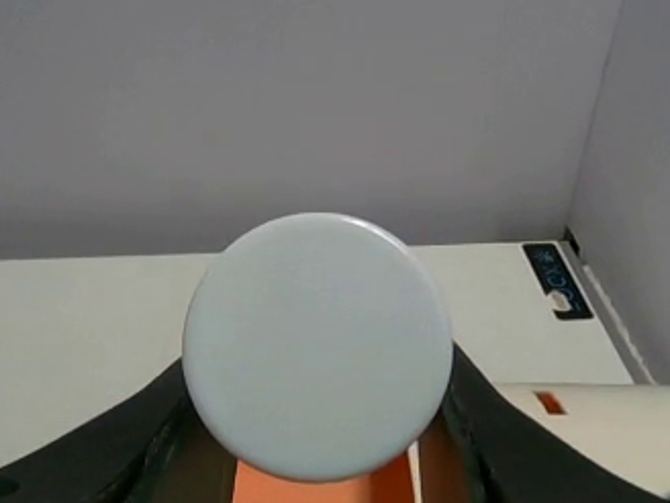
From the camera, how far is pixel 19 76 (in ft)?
2.222

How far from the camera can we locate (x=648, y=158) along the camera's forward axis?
663 mm

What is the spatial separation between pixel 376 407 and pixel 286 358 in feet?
0.039

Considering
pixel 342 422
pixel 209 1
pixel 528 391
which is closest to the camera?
pixel 342 422

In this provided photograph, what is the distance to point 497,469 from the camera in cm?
8.3

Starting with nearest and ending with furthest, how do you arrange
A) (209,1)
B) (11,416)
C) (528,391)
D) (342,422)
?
(342,422), (528,391), (11,416), (209,1)

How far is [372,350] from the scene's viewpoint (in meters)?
0.095

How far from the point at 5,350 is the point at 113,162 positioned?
19.5cm

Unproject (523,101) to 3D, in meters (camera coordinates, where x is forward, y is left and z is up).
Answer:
(0.741, -0.176, 0.140)

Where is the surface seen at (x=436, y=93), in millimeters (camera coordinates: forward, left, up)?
(727, -92, 144)

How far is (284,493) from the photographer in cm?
32.9

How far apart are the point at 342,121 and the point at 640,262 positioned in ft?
0.957

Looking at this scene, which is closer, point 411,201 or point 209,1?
point 209,1

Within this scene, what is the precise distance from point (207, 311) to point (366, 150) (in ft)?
2.188

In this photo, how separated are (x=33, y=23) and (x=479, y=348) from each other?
448mm

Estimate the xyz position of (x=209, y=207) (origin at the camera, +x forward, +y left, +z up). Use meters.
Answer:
(0.772, 0.120, 0.042)

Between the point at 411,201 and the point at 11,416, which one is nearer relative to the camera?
the point at 11,416

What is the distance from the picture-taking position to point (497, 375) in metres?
0.636

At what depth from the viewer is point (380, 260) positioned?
0.318 ft

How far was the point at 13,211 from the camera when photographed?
0.752m

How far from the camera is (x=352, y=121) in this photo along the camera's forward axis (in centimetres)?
73.5

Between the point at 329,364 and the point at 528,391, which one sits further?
the point at 528,391

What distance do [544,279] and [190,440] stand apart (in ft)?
2.202
